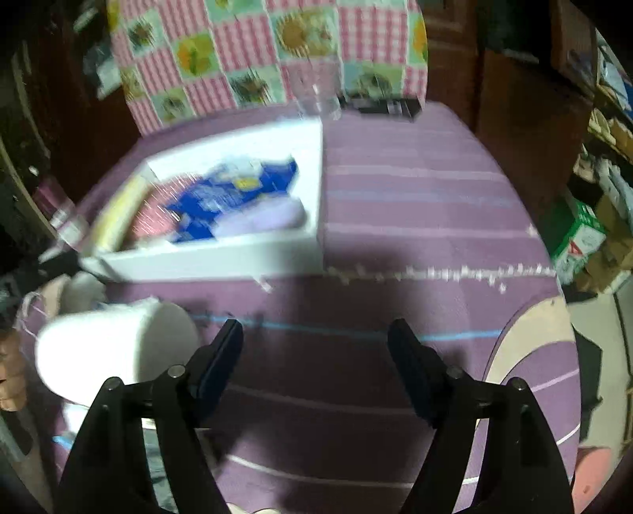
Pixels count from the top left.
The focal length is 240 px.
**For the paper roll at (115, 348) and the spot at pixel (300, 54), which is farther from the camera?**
The spot at pixel (300, 54)

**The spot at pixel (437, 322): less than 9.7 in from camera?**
Yes

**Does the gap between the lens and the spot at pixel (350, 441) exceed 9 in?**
No

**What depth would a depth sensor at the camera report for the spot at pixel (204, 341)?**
5.7 in

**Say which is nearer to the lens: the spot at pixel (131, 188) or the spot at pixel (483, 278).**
The spot at pixel (483, 278)

